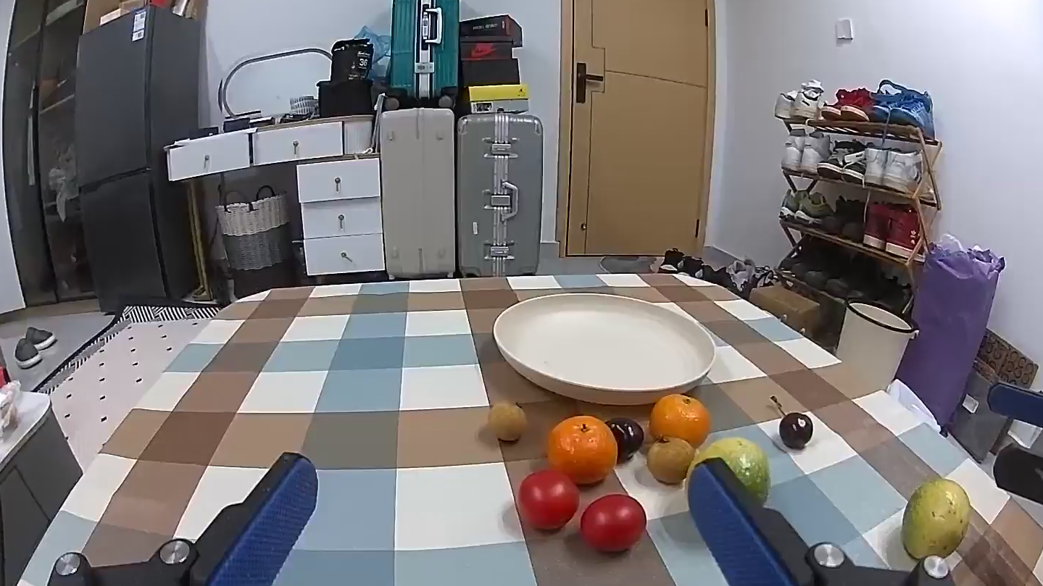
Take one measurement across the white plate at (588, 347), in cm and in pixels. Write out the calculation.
Real size ≈ 20.9 cm
Edge pixels: (493, 331), (710, 366)
Size in pixels = sqrt((710 - 493)^2 + (366 - 331)^2) = 220 px
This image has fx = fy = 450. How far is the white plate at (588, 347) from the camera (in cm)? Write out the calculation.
Distance from the camera = focal length * real size / size in pixels = 450 * 20.9 / 220 = 42.8 cm
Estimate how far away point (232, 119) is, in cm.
178.9
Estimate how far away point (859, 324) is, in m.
1.058
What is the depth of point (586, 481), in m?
0.259
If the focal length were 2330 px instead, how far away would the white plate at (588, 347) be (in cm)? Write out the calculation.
Distance from the camera = focal length * real size / size in pixels = 2330 * 20.9 / 220 = 221.3 cm
